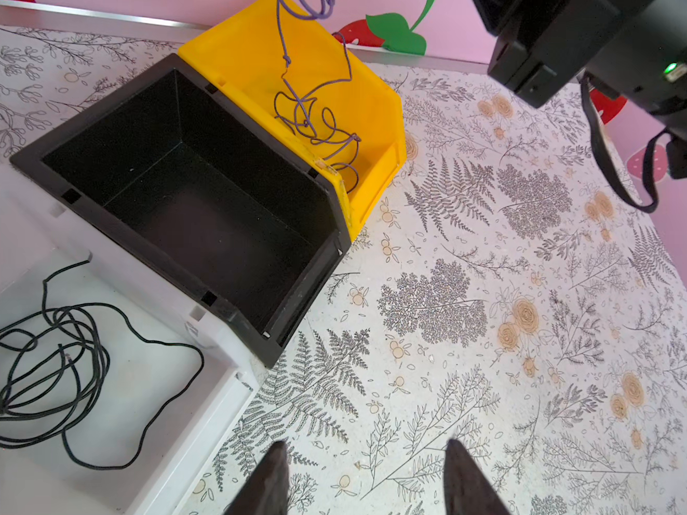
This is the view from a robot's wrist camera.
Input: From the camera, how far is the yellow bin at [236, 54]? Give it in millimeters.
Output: 289 mm
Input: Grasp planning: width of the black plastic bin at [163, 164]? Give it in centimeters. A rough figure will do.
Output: 12 cm
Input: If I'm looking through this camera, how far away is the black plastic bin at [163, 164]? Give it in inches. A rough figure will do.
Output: 12 in
